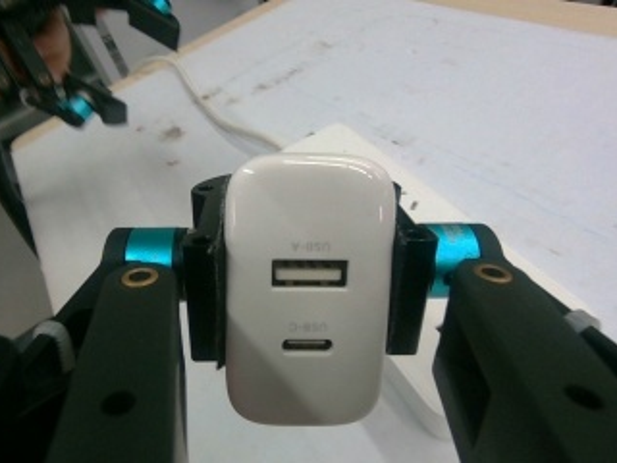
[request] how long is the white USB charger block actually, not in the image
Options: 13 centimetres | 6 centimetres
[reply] 6 centimetres
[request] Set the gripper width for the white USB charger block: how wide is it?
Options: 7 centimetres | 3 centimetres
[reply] 3 centimetres
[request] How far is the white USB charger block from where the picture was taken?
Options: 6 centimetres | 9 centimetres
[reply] 9 centimetres
